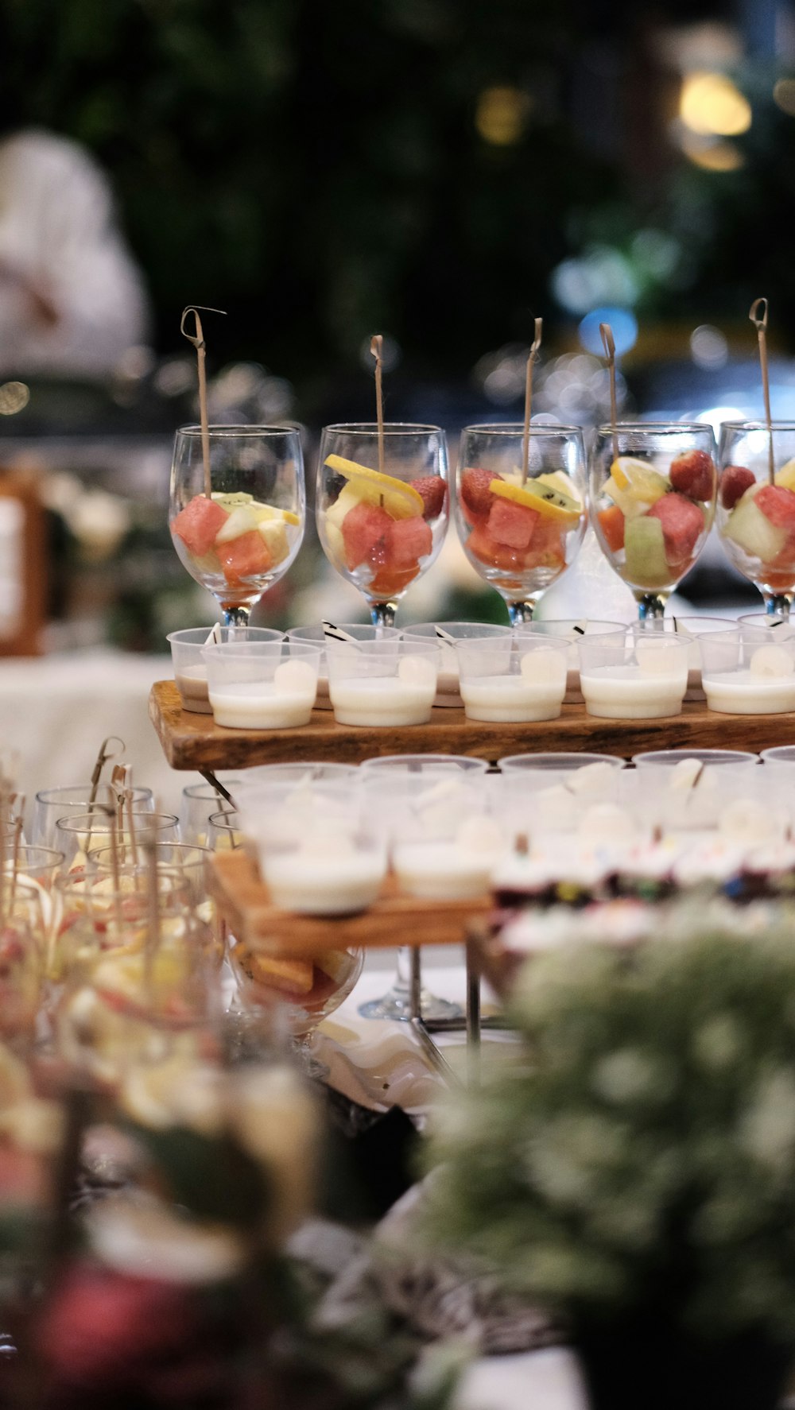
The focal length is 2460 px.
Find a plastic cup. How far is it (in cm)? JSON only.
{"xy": [196, 663], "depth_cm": 127.2}
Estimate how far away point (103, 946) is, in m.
1.093
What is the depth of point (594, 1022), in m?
0.945
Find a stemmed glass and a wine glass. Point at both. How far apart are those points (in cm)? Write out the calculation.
Stemmed glass: at (237, 511), depth ≈ 131.3 cm
Wine glass: at (382, 508), depth ≈ 131.2 cm
Gap in the image plane ≈ 7.8 cm
Depth gap = 131.3 − 131.2 = 0.1 cm
Distance = √(gap in the image plane² + depth gap²) = √(7.8² + 0.1²) = 7.8 cm
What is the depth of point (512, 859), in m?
1.107
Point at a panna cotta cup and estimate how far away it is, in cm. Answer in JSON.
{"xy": [316, 846], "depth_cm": 109.2}
